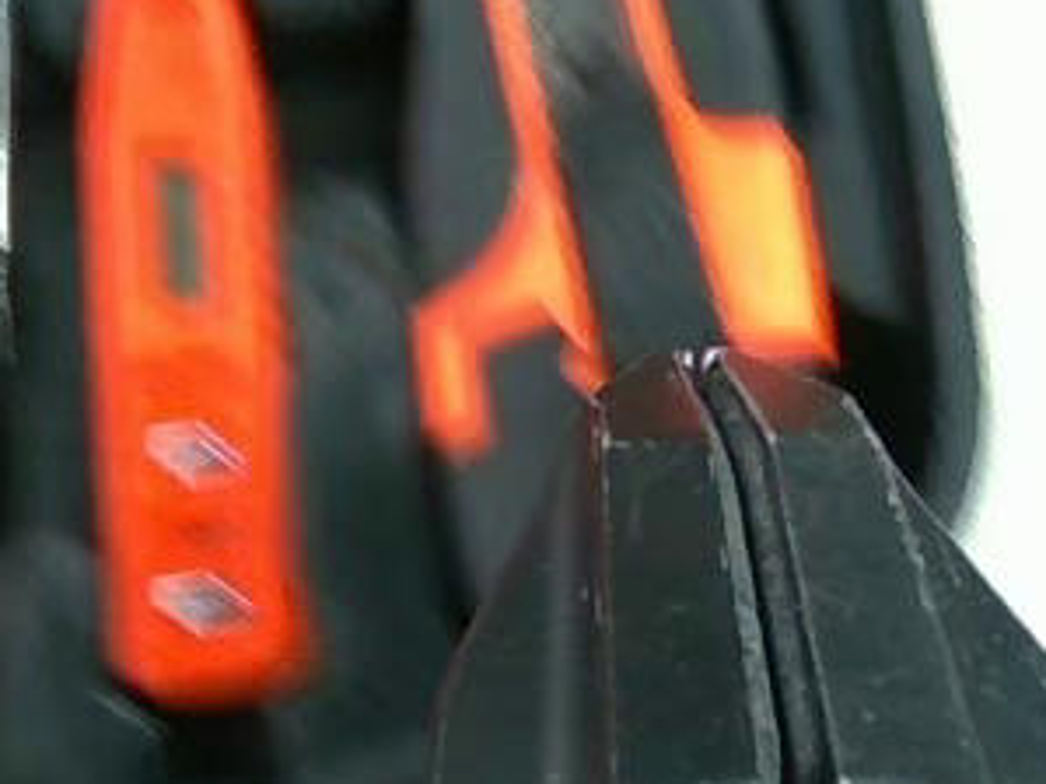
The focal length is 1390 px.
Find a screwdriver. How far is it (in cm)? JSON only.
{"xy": [211, 624], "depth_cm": 12.4}
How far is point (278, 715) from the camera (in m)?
0.12
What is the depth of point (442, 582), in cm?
12.8
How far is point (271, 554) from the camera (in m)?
0.13
